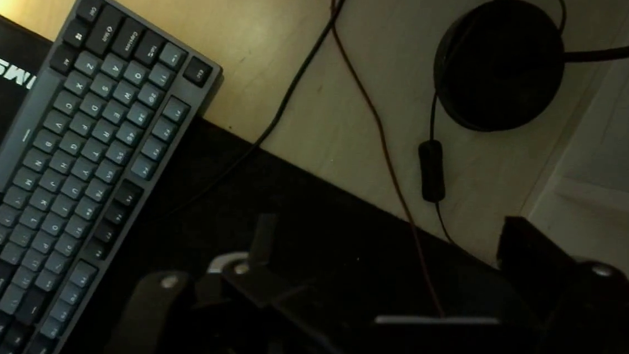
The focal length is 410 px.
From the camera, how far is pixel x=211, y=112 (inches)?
I'd estimate 14.8 in.
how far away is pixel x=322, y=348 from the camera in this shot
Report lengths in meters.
Around 0.079 m.
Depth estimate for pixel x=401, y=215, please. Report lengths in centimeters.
Pixel x=401, y=215 sits about 40.9 cm away.
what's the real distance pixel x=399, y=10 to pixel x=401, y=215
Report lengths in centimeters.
The distance is about 19.5 cm.
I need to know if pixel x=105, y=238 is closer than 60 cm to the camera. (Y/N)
Y
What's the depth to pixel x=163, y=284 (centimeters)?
About 10.4 cm from the camera.
